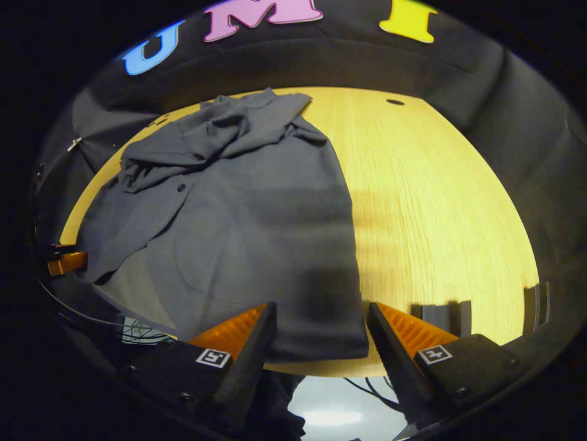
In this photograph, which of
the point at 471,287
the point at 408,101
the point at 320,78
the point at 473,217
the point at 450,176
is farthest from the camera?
the point at 320,78

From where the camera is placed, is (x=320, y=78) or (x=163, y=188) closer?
(x=163, y=188)

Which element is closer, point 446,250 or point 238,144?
point 446,250

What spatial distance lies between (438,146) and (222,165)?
37.7 centimetres

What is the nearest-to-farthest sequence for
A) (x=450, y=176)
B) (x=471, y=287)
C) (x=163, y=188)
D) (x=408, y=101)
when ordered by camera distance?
(x=471, y=287), (x=450, y=176), (x=163, y=188), (x=408, y=101)

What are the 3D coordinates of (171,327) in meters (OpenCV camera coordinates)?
(-0.122, 0.113, 0.135)

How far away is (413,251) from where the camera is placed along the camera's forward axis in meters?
0.158

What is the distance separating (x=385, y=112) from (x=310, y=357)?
532mm

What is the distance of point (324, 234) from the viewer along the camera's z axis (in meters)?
0.180

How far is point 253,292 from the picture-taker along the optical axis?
6.07 inches

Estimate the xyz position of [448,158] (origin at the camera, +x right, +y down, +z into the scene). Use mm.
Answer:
(258, -125, 241)

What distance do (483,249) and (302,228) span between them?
8.25 inches

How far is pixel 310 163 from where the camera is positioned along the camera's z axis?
25.3 centimetres

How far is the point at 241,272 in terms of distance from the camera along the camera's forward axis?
0.167m

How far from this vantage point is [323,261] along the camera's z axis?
16.4 cm

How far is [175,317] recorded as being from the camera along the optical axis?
14.1 cm

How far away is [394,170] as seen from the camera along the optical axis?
23.1 cm

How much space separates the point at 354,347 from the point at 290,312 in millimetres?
59

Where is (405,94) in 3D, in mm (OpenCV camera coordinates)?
(379, -523, 474)

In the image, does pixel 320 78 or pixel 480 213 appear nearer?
pixel 480 213

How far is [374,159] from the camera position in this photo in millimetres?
250

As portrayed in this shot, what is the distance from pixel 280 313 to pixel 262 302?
1.9cm

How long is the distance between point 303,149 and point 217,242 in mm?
194
